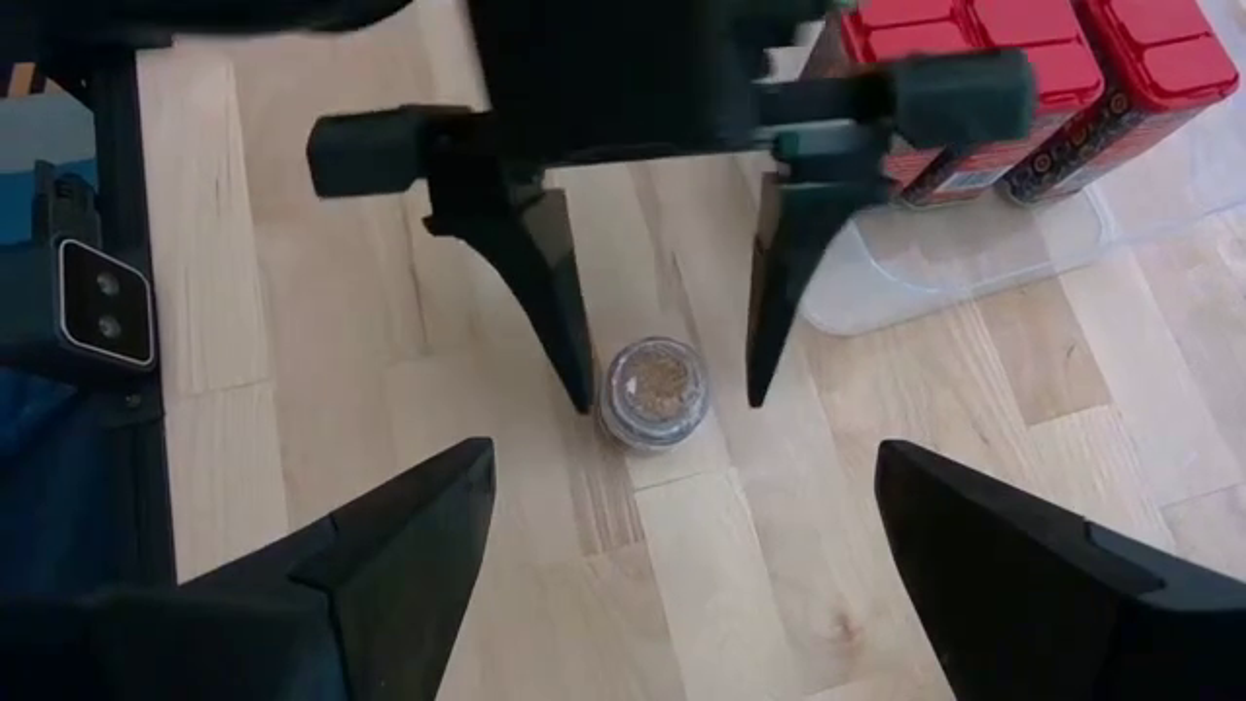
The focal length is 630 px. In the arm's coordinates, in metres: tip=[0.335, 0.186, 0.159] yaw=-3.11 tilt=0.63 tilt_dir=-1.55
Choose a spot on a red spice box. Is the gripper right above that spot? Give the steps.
Red spice box: at (1165, 65)
Spot straight below the gripper: (645, 498)
Error right in the picture ≈ 0.206 m
Error up in the picture ≈ 0.165 m
Picture right, in the arm's axes = (cos(yaw), sin(yaw)) = (cos(-3.11), sin(-3.11)) = (-1.000, -0.032)
Picture up, in the arm's axes = (-sin(yaw), cos(yaw)) = (0.032, -1.000)
Move = error right * picture right + error up * picture up = 0.206 * (-1.000, -0.032) + 0.165 * (0.032, -1.000) = (-0.201, -0.172) m
Goal = tip + move = (0.335, 0.186) + (-0.201, -0.172) = (0.134, 0.014) m
Length of the move = sqrt((-0.201)^2 + (-0.172)^2) = 0.265 m
Lined up (within 0.02 m)? 0.265 >= 0.02, so no
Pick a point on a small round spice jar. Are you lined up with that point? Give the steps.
Small round spice jar: at (655, 388)
Spot straight below the gripper: (645, 498)
Error right in the picture ≈ 0.002 m
Error up in the picture ≈ 0.037 m
Picture right, in the arm's axes = (cos(yaw), sin(yaw)) = (cos(-3.11), sin(-3.11)) = (-1.000, -0.032)
Picture up, in the arm's axes = (-sin(yaw), cos(yaw)) = (0.032, -1.000)
Move = error right * picture right + error up * picture up = 0.002 * (-1.000, -0.032) + 0.037 * (0.032, -1.000) = (-0.001, -0.037) m
Goal = tip + move = (0.335, 0.186) + (-0.001, -0.037) = (0.334, 0.149) m
Length of the move = sqrt((-0.001)^2 + (-0.037)^2) = 0.037 m
Lined up (within 0.02 m)? 0.037 >= 0.02, so no
